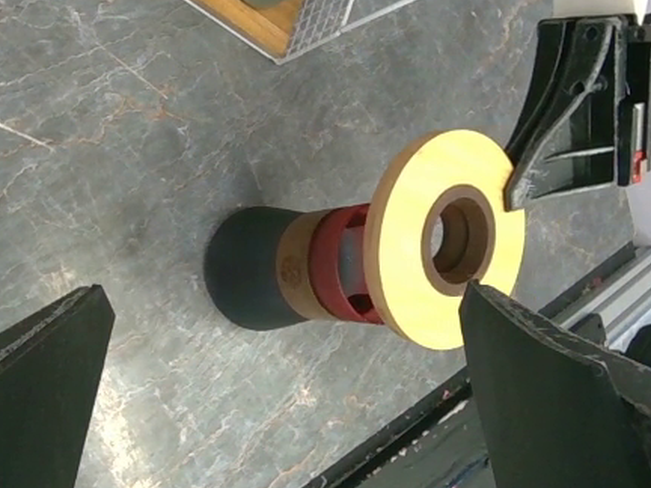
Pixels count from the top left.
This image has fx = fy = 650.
As the crow flies, the surface at (187, 213) to the surface at (165, 118) is 0.07 m.
The segment joining the surface at (562, 321) and the surface at (574, 178) has a length of 0.39 m.
The estimated depth of the surface at (544, 97) from the camera is 0.40 m.
The estimated depth of the surface at (187, 213) from the camera is 0.45 m.
Of the pair the surface at (165, 118) and the surface at (65, 423), the one farther out is the surface at (165, 118).
